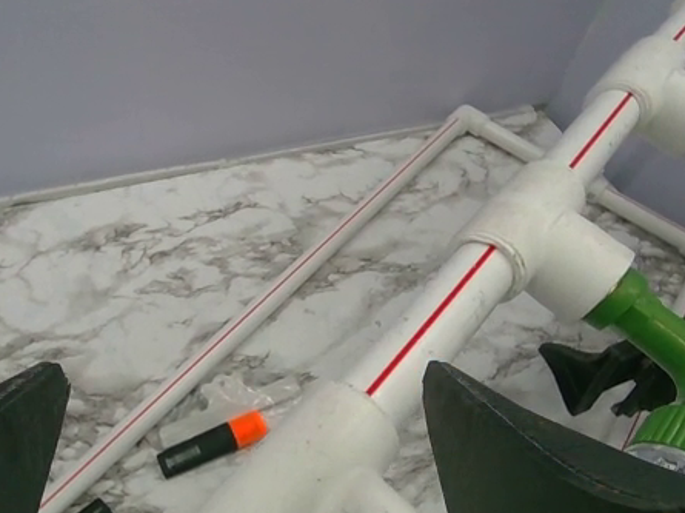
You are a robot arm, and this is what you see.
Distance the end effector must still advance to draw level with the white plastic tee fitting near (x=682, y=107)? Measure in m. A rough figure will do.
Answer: 0.19 metres
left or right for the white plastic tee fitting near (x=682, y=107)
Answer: right
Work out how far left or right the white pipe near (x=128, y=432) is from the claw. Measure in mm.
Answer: left 124 millimetres
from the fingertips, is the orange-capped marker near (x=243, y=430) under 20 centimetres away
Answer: no
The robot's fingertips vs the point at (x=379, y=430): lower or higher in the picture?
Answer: higher
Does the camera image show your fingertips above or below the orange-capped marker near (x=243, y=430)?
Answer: above
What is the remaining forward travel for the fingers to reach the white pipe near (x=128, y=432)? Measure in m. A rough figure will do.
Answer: 0.18 metres
